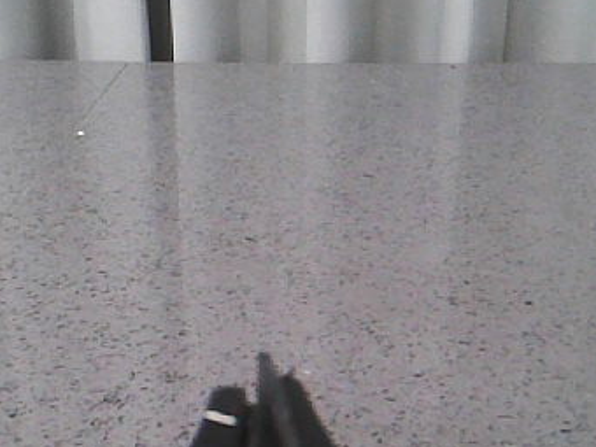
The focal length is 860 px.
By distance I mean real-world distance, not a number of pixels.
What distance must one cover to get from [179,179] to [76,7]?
344 millimetres

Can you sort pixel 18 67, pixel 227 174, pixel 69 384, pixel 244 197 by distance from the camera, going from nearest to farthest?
pixel 69 384 → pixel 244 197 → pixel 227 174 → pixel 18 67

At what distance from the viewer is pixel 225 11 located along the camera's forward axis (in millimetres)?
726

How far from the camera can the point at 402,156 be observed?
1.666ft

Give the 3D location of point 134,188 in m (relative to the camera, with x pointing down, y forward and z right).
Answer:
(-0.019, 0.456, -0.088)

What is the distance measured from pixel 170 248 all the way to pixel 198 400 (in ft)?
0.389

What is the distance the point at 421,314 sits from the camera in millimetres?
338

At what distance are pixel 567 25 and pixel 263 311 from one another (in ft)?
1.665

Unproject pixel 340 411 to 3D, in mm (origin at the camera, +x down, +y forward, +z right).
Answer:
(60, 279, 14)

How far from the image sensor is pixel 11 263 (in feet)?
1.214

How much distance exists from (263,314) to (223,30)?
447 mm

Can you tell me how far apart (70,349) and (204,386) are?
0.178 feet

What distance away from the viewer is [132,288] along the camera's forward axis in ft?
1.155

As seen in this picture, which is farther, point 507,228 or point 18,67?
point 18,67

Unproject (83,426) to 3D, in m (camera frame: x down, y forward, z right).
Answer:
(0.064, 0.268, -0.067)

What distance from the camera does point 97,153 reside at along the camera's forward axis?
0.507 m

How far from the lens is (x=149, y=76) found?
684mm

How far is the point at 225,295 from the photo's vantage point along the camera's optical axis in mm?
347

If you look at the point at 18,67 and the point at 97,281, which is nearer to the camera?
the point at 97,281

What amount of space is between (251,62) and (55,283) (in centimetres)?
43.5

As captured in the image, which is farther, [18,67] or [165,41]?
[165,41]

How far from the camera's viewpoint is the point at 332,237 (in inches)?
15.81

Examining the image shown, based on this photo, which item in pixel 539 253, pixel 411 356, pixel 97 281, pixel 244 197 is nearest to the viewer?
pixel 411 356
